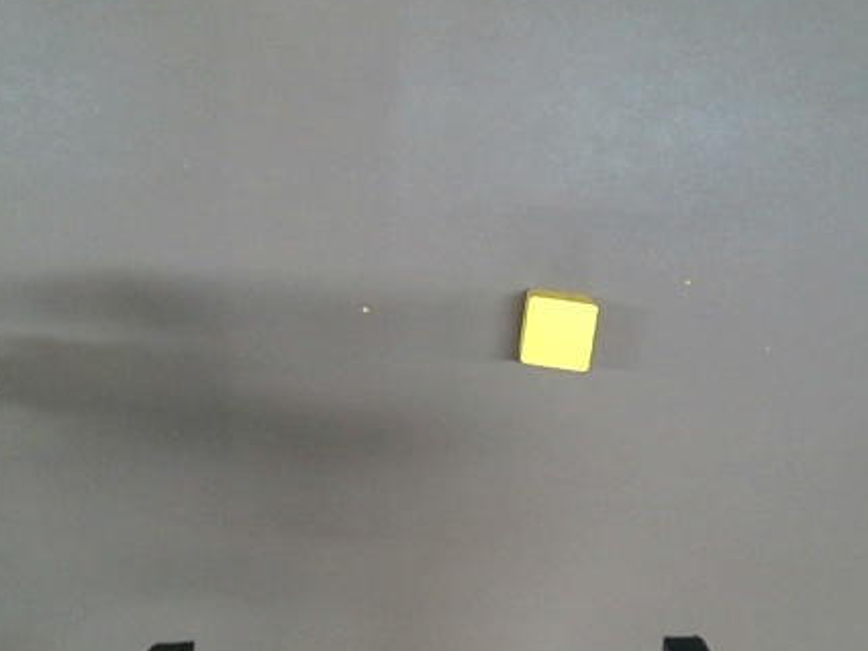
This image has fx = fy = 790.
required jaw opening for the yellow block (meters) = 0.05
